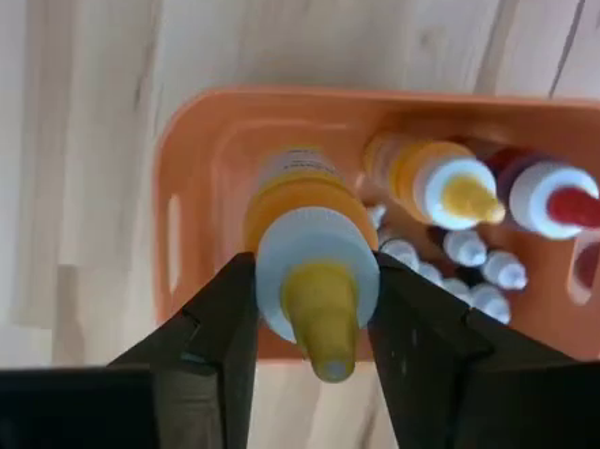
Question: What's the yellow-capped bottle seen at 433,176's width (meters)?
Answer: 0.037 m

Question: Which is closest to the camera between the red cap seen at 574,208 and the orange tray?
Answer: The red cap

